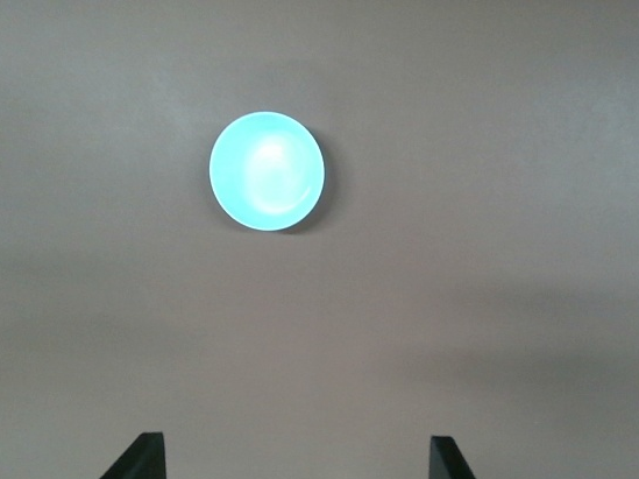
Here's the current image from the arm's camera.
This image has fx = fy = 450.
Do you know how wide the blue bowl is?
~4.7 in.
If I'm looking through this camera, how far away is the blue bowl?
~19.3 in.
